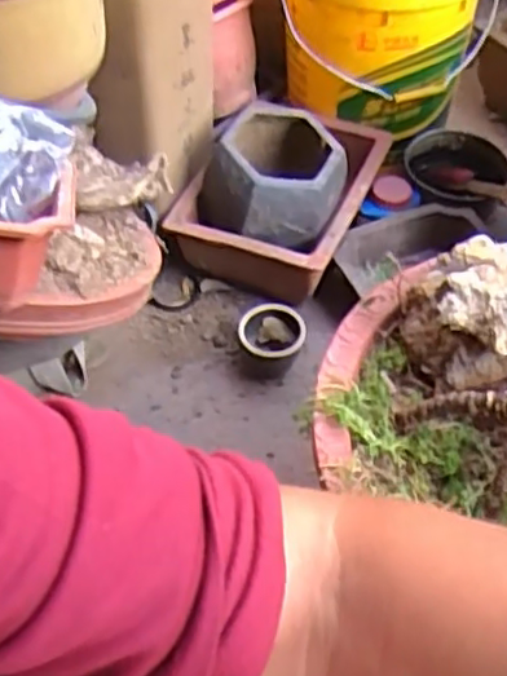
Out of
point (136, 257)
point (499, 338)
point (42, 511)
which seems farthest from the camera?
point (136, 257)

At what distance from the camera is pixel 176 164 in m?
1.105

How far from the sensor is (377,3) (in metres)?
1.073

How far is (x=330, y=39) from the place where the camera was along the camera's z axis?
111.3cm

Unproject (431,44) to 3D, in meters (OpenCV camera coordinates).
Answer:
(0.242, -0.400, 1.086)

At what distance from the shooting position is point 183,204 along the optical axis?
111.7 cm

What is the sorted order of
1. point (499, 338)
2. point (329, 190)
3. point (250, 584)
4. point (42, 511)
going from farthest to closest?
point (329, 190), point (499, 338), point (250, 584), point (42, 511)

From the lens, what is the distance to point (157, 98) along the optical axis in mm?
1038

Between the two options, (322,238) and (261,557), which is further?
(322,238)

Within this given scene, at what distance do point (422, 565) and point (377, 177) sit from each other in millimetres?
934

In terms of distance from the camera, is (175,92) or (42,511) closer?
(42,511)

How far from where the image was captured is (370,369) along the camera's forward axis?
2.444ft

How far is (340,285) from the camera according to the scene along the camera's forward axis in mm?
1226

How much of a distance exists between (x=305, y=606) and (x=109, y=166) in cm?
76.5

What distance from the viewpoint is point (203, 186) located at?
1.091 meters

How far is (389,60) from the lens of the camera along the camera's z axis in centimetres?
110.2

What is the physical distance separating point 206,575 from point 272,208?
829mm

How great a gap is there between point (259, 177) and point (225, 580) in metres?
0.828

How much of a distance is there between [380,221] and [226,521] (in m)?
0.904

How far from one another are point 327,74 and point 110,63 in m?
0.331

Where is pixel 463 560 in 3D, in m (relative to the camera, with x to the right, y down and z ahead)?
(0.072, 0.076, 0.274)

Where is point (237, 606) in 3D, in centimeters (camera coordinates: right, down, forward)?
(-0.5, 8.8, 26.1)

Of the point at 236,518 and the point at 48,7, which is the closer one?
the point at 236,518
